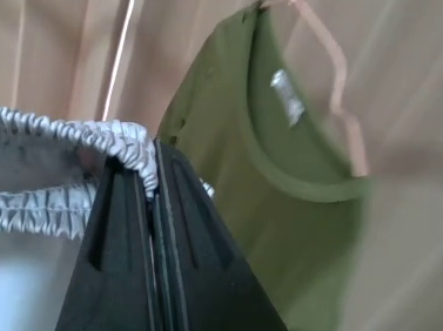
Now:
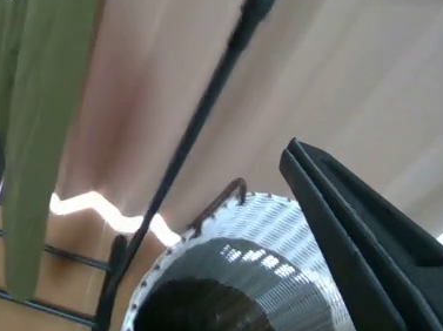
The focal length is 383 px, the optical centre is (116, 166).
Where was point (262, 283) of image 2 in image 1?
out of view
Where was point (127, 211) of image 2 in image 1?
out of view
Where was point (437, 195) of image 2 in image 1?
out of view
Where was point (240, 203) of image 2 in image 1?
out of view
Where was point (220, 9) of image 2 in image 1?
[390, 251]
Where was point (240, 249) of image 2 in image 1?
out of view
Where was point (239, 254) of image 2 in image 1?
out of view
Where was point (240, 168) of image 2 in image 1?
out of view
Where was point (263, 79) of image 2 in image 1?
out of view
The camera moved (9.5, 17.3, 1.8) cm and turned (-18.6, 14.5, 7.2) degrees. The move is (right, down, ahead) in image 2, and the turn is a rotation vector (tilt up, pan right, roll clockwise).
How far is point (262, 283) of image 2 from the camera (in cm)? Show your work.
In image 1: out of view, so can't triangulate
Estimated depth ≈ 86.4 cm
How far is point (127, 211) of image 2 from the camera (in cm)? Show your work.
In image 1: out of view, so can't triangulate
Estimated depth ≈ 113.6 cm
